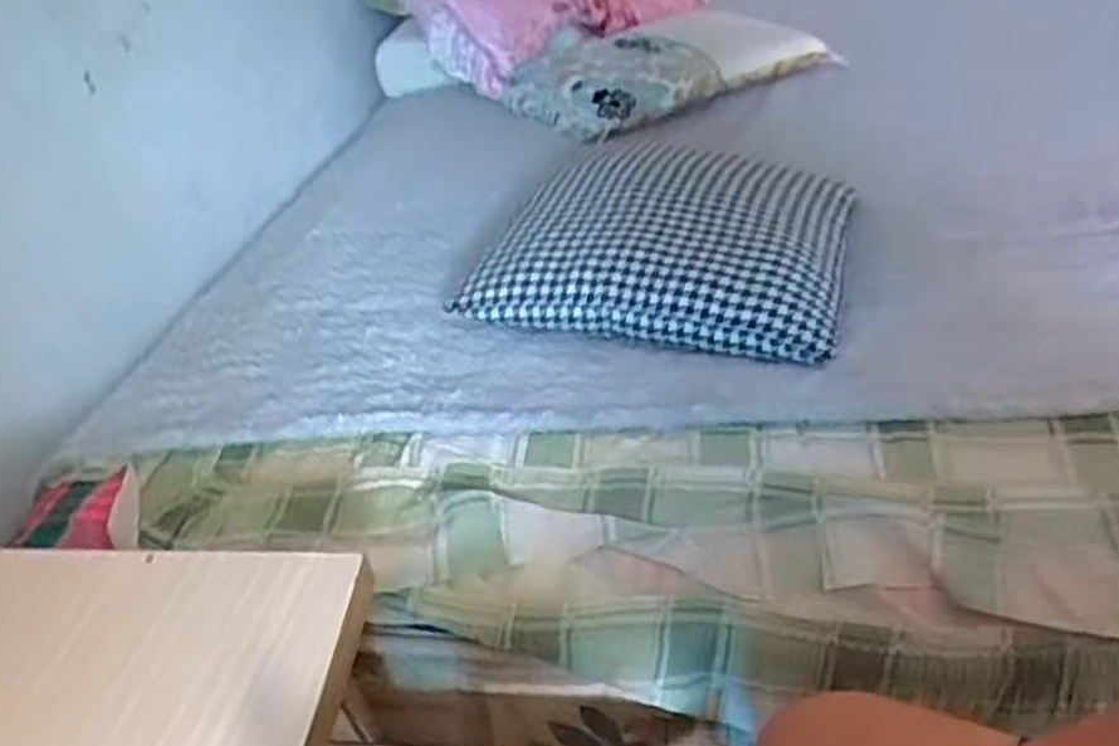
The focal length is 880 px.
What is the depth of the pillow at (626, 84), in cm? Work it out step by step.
Edges: (511, 75), (722, 91)
Real size ≈ 36.9 cm
Size in pixels = sqrt((722 - 511)^2 + (91 - 75)^2) = 212 px
Distance = focal length * real size / size in pixels = 880 * 36.9 / 212 = 153.2 cm
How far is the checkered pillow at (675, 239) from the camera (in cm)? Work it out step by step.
Edges: (455, 291), (838, 344)
Real size ≈ 43.0 cm
Size in pixels = sqrt((838 - 455)^2 + (344 - 291)^2) = 387 px
Distance = focal length * real size / size in pixels = 880 * 43.0 / 387 = 97.8 cm
